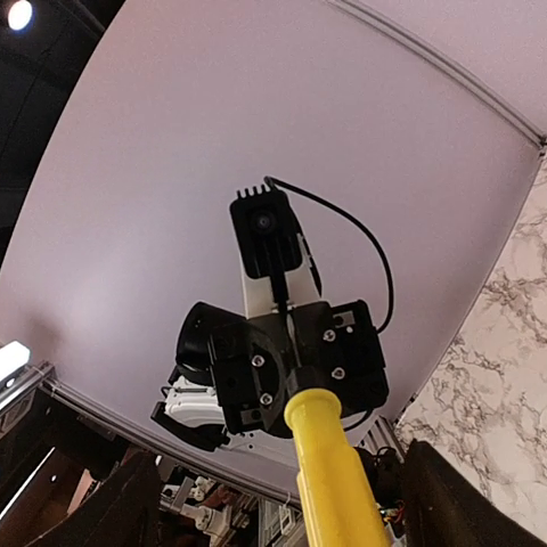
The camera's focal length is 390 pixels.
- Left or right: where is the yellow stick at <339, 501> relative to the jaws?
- right
